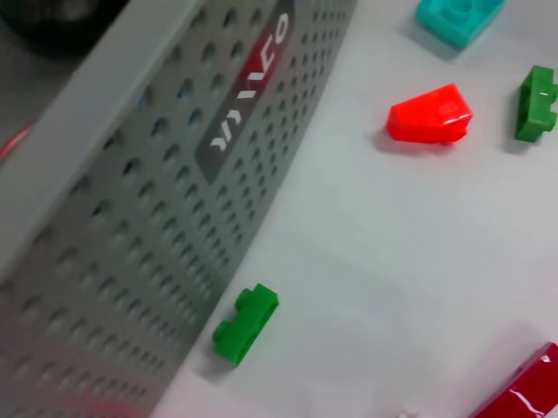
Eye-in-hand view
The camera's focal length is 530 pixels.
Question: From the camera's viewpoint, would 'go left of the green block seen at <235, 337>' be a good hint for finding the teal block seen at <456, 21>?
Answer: no

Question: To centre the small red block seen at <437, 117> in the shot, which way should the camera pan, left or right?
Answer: right

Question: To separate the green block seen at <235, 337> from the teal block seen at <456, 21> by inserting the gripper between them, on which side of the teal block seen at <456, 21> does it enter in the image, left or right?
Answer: left

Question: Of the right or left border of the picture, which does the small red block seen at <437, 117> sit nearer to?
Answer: right

